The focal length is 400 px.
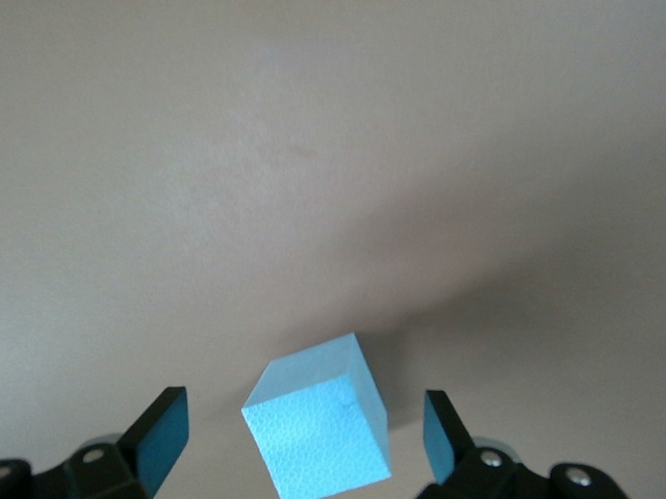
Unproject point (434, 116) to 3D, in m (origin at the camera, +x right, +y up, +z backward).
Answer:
(0.057, 0.078, -0.233)

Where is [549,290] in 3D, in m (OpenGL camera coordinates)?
(0.129, -0.024, -0.241)

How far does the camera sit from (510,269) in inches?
9.49

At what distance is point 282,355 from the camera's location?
0.257 m

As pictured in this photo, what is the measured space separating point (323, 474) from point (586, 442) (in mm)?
175

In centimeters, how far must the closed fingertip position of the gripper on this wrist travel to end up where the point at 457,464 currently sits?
7.0

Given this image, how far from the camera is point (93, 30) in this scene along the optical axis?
0.239 m

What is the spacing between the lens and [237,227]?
0.250 meters

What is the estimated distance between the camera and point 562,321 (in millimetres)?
243

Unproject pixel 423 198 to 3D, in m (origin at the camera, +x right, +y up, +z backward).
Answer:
(0.052, 0.032, -0.239)

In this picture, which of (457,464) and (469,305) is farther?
(469,305)

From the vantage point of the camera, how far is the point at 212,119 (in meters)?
0.243

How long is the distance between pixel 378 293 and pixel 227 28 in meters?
0.182

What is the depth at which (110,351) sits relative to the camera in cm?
26.8

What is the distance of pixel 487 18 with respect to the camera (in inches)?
8.78

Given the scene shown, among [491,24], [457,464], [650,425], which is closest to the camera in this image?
[457,464]

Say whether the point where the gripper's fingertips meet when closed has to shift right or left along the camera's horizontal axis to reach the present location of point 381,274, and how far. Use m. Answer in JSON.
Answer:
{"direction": "right", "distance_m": 0.039}

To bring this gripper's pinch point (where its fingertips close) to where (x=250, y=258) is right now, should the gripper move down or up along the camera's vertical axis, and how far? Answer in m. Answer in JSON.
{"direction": "up", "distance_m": 0.055}

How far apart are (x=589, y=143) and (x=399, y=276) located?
13.2cm

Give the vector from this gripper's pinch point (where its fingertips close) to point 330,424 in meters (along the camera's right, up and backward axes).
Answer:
(0.008, -0.023, -0.027)

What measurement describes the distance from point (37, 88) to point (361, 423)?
274 mm

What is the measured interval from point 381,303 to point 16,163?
249 mm

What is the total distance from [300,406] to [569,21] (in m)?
0.250

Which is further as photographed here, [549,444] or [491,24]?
[549,444]

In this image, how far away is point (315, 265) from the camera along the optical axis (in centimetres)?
25.0

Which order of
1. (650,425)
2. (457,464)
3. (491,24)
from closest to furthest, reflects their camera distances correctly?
(457,464), (491,24), (650,425)

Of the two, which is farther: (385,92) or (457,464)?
(385,92)
